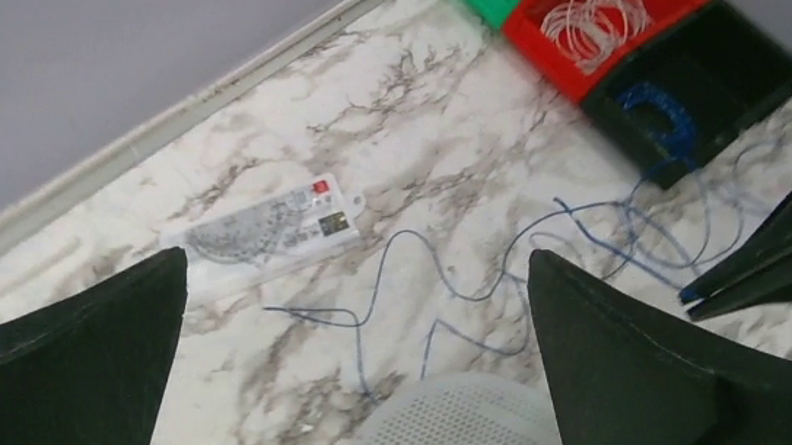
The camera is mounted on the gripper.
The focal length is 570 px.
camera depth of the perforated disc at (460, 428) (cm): 40.7
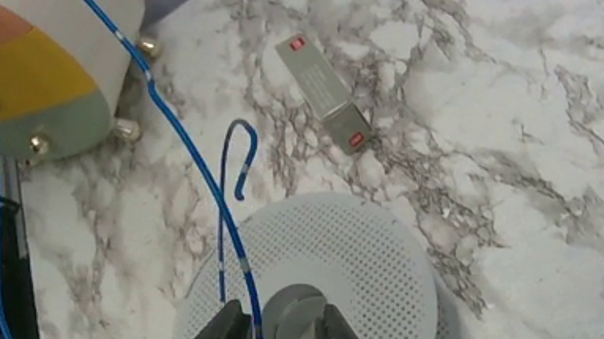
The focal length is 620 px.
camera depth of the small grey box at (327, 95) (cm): 51.9
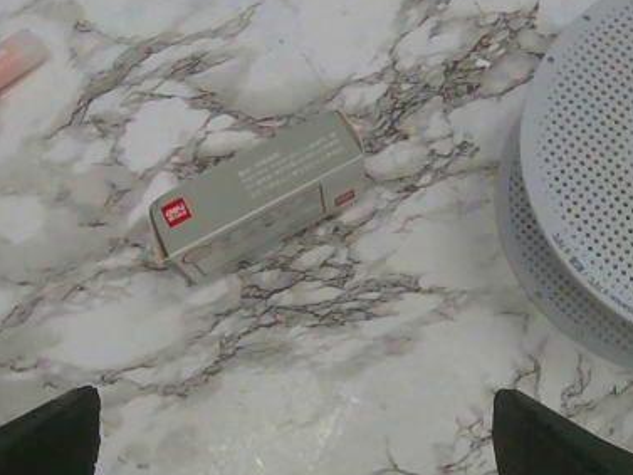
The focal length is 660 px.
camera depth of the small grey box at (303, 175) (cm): 33.3
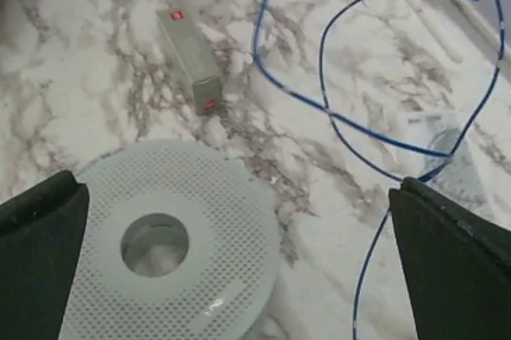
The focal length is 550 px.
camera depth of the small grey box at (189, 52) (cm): 57.5
